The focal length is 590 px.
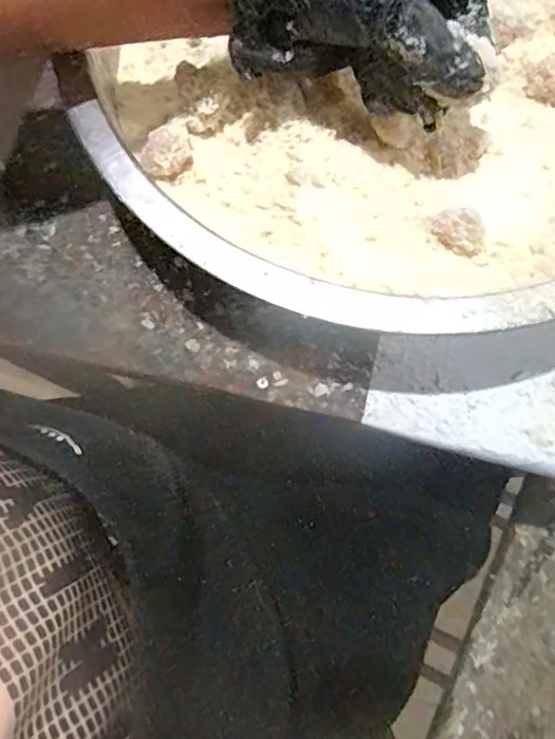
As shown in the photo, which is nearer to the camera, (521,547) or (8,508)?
(8,508)

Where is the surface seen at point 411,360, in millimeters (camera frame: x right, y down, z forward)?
(77, -6, 336)

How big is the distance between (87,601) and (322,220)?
7.98 inches

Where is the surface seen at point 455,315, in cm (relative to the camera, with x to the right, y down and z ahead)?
(8.0, -2.5, 26.3)

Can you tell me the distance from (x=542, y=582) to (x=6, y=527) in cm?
39.8

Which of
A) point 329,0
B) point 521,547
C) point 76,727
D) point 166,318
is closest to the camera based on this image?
point 76,727

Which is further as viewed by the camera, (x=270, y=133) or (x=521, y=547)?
(x=521, y=547)

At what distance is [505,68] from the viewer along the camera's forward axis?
0.362m

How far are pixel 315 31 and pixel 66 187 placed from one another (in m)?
0.186

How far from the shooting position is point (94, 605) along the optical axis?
208 millimetres

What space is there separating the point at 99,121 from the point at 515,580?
0.420 meters

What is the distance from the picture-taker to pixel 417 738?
0.438 meters

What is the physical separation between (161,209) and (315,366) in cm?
12.1

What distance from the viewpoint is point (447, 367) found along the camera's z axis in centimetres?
33.5

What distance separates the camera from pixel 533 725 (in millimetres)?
432

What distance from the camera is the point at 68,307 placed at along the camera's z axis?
13.89 inches

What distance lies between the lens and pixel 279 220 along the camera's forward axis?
1.016ft

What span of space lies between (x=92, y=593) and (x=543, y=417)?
0.247 m

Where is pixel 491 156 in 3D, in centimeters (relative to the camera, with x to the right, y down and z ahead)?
(12.8, -12.8, 34.2)

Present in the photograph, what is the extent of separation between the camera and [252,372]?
0.339 meters

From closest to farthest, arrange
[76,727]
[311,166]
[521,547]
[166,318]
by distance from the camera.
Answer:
1. [76,727]
2. [311,166]
3. [166,318]
4. [521,547]

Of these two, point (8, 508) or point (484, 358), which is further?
point (484, 358)

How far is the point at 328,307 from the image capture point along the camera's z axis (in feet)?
0.883
